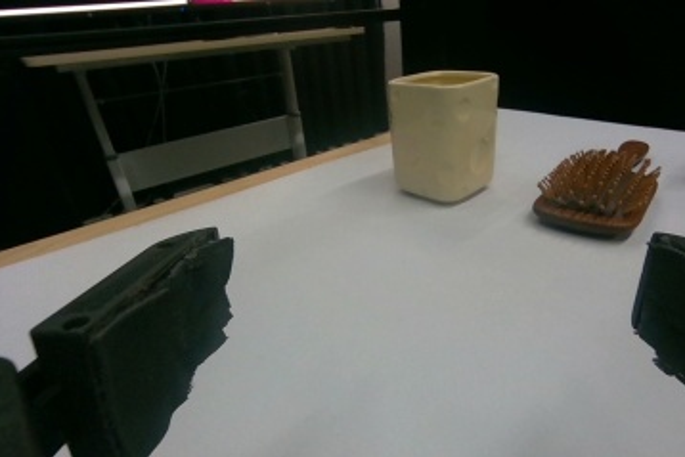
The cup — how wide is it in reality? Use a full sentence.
The width across the cup works out to 9.8 cm.
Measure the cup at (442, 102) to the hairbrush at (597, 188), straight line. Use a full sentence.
Going straight from the cup at (442, 102) to the hairbrush at (597, 188) covers 14.4 cm.
